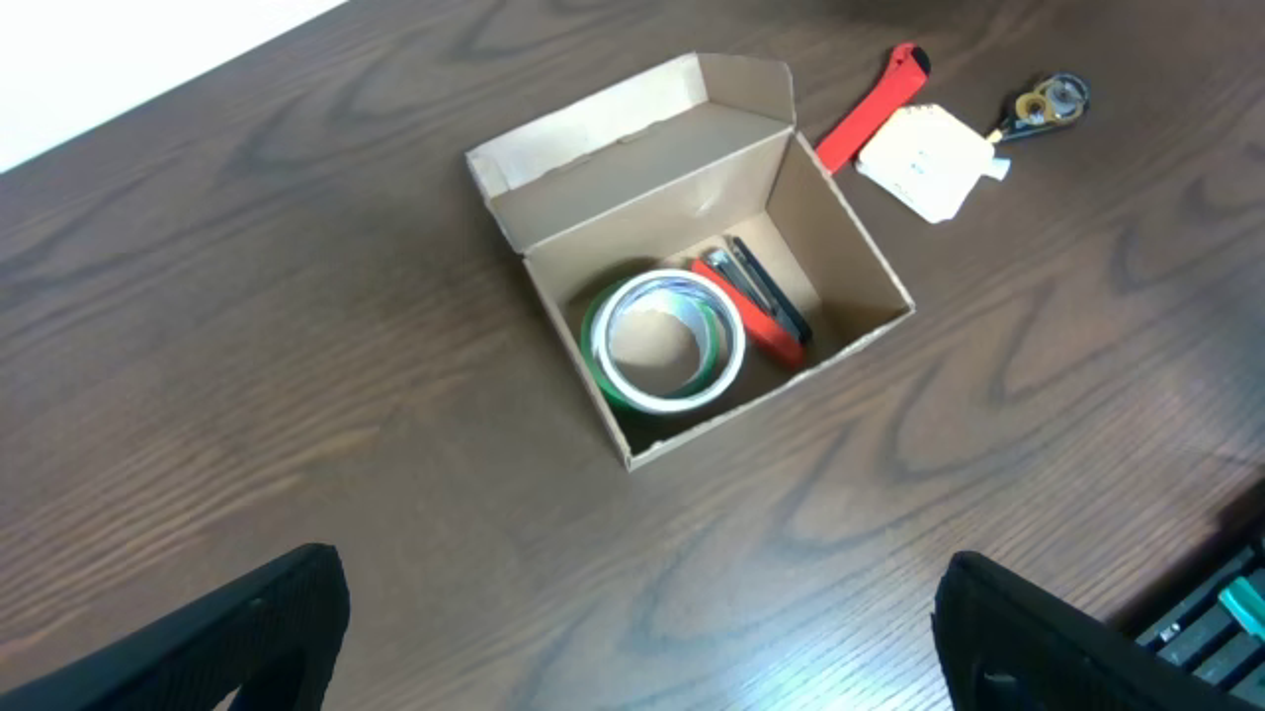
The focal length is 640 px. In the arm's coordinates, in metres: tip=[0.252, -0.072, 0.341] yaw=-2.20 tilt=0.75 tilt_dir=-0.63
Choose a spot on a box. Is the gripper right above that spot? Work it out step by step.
Box: at (669, 164)
Going straight down, the gripper lands at: (635, 558)
Offset right in the image ~ 0.020 m
Offset up in the image ~ 0.247 m
Image right, in the arm's axes = (cos(yaw), sin(yaw)) = (cos(-2.20), sin(-2.20)) = (-0.589, -0.808)
Image up, in the arm's axes = (-sin(yaw), cos(yaw)) = (0.808, -0.589)
Move = offset right * image right + offset up * image up = 0.020 * (-0.589, -0.808) + 0.247 * (0.808, -0.589) = (0.188, -0.162) m
Goal = tip + move = (0.252, -0.072) + (0.188, -0.162) = (0.440, -0.234) m
Length of the move = sqrt(0.188**2 + (-0.162)**2) = 0.248 m
Lined up (within 0.02 m)? 0.248 >= 0.02, so no
